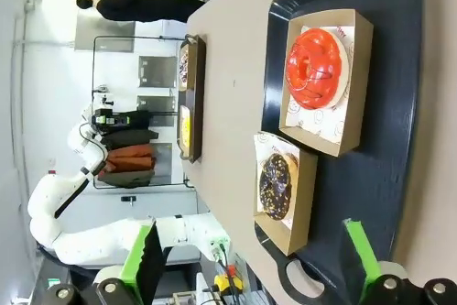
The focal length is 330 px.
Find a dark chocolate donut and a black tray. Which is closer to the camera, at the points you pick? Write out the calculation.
Dark chocolate donut: at (277, 185), depth ≈ 44.9 cm
Black tray: at (397, 140), depth ≈ 28.6 cm
Depths: 28.6 < 44.9
Closer: black tray
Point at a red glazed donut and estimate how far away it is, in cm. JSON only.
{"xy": [317, 67], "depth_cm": 34.5}
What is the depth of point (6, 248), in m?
2.97
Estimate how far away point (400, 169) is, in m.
0.28
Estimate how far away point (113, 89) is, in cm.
422.0
